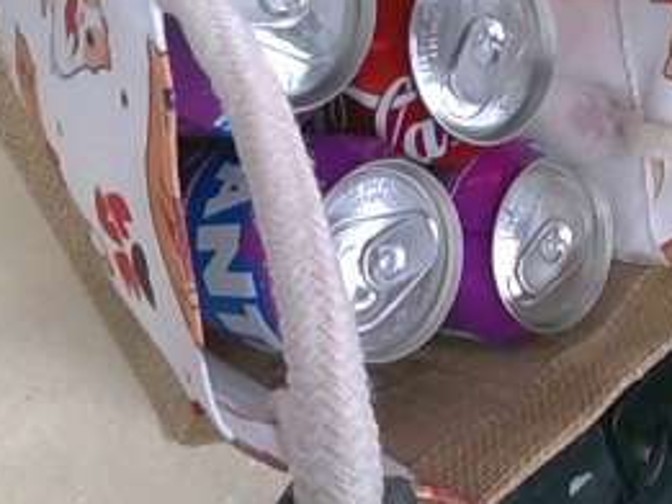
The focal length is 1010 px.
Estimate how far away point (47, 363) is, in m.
0.328
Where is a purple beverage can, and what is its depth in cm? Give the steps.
Position in the image: (536, 225)
Edge pixels: (522, 142), (532, 334)
Size in the image = √((532 − 522)² + (334 − 142)²) = 192 px
Real size ≈ 5.7 cm
Distance = focal length × real size / size in the image = 1010 × 5.7 / 192 = 30.0 cm
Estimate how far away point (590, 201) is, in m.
0.310
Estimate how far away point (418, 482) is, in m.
0.262
